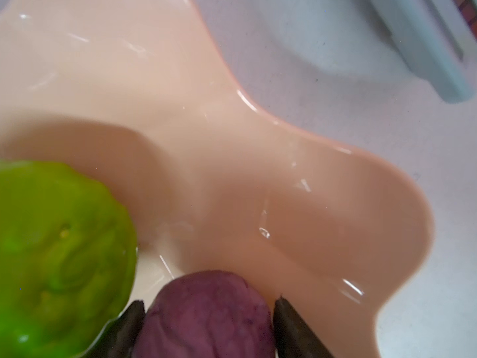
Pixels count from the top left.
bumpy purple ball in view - true
